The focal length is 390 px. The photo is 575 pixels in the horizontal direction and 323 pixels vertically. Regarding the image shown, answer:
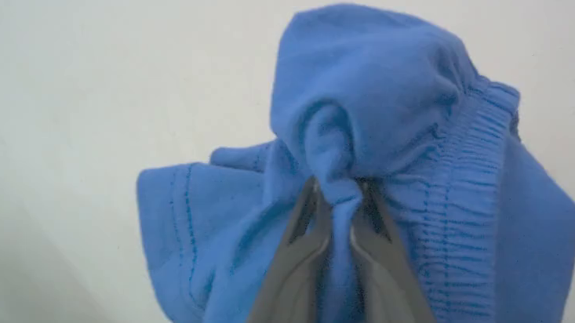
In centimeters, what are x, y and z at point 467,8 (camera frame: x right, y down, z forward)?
(17.0, -14.6, 33.8)

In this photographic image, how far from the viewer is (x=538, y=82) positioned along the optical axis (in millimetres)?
343

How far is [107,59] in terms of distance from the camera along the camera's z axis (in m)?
0.468

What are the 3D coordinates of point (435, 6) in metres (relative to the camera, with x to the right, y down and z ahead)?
(0.142, -0.151, 0.350)

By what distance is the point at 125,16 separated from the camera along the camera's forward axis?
439 millimetres

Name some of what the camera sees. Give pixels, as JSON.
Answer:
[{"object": "ribbed waistband", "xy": [474, 169]}]

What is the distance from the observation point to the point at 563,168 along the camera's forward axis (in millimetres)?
373

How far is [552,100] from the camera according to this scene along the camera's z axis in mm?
346

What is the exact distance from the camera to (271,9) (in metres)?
0.402

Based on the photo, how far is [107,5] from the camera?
0.439 m

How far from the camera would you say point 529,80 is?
0.345 meters
